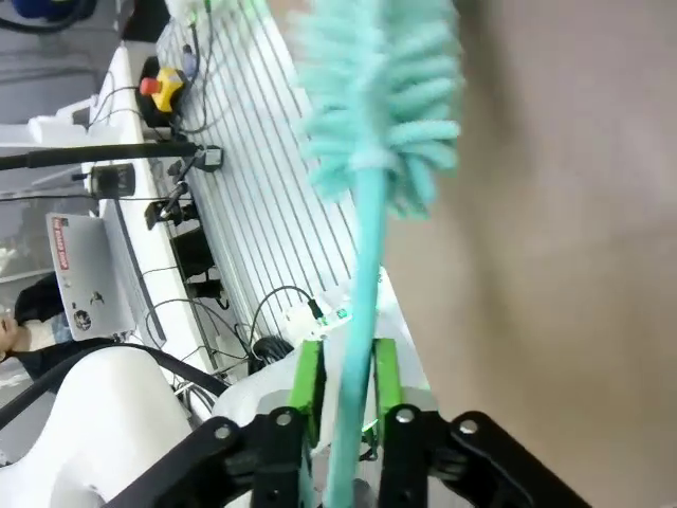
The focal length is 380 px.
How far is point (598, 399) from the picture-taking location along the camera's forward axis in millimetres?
224

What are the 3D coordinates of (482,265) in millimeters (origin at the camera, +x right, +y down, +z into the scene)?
(108, 3, 274)

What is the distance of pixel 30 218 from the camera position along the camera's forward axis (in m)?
2.232

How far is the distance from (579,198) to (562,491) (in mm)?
210

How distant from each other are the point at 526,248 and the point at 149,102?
87.3 cm

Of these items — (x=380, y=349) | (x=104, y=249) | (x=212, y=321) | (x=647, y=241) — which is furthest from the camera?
(x=104, y=249)

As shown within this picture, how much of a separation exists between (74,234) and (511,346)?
3.377 feet

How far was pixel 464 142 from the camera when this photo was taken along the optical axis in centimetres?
26.5

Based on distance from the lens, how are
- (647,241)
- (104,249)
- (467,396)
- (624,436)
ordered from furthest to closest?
1. (104,249)
2. (467,396)
3. (624,436)
4. (647,241)

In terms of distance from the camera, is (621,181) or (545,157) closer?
(621,181)

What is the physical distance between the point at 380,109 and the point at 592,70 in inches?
7.01

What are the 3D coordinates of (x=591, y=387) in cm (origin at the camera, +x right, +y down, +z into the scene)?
(18.5, 9.3, 22.7)

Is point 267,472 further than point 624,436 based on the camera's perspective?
No

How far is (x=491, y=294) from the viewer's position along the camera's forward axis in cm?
27.4

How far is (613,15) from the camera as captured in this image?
6.58 inches

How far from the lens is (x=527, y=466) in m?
0.072

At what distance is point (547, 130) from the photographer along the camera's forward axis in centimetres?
22.2

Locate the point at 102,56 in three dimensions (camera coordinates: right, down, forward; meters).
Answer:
(-2.533, -2.182, 3.136)

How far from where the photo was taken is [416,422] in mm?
93

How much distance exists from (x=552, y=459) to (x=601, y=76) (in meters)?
0.291

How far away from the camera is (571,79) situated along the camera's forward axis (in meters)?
0.201

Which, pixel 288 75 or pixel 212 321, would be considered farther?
pixel 212 321

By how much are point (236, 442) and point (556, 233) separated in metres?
0.236
